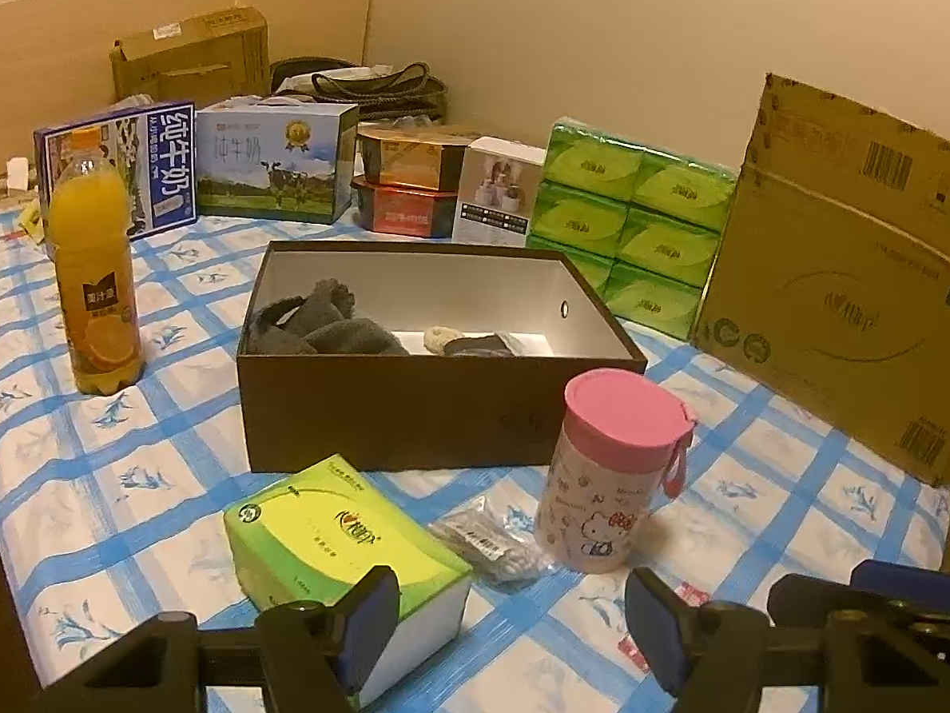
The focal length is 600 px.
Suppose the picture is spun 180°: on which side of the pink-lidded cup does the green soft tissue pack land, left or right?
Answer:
right
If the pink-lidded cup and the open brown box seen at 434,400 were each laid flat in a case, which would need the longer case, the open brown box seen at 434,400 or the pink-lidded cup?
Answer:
the open brown box
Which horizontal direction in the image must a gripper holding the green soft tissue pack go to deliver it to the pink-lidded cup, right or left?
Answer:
right
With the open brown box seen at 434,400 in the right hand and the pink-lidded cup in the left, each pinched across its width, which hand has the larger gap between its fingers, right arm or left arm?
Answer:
right arm
